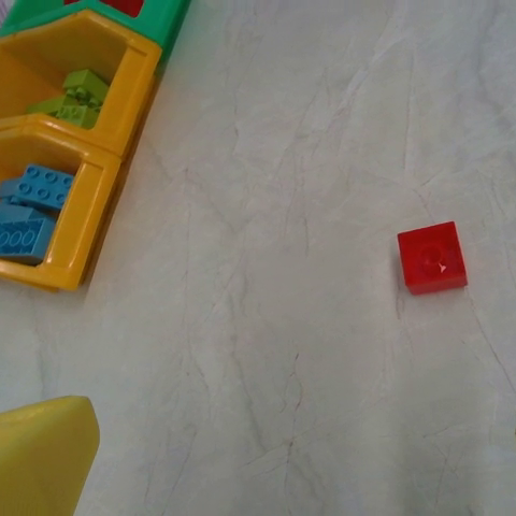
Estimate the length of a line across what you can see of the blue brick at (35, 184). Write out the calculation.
Actual size ≈ 3.5 cm
Opposite edges: (32, 205), (38, 165)
Size in pixels = √((38 − 32)² + (205 − 165)²) = 40 px
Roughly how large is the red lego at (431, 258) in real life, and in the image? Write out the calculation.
Actual size ≈ 3.5 cm
Opposite edges: (425, 227), (438, 291)
Size in pixels = √((438 − 425)² + (291 − 227)²) = 65 px
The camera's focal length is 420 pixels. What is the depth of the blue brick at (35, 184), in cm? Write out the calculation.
Distance from the camera = focal length × actual size ÷ size in pixels = 420 × 3.5 ÷ 40 = 36.8 cm
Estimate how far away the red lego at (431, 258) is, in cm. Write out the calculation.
Distance from the camera = focal length × actual size ÷ size in pixels = 420 × 3.5 ÷ 65 = 22.6 cm
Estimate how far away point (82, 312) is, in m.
0.349
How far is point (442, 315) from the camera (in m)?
0.235
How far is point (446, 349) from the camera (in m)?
0.228
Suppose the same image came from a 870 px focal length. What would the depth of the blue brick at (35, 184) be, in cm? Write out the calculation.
Distance from the camera = focal length × actual size ÷ size in pixels = 870 × 3.5 ÷ 40 = 76.1 cm
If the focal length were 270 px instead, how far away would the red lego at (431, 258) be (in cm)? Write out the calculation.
Distance from the camera = focal length × actual size ÷ size in pixels = 270 × 3.5 ÷ 65 = 14.5 cm
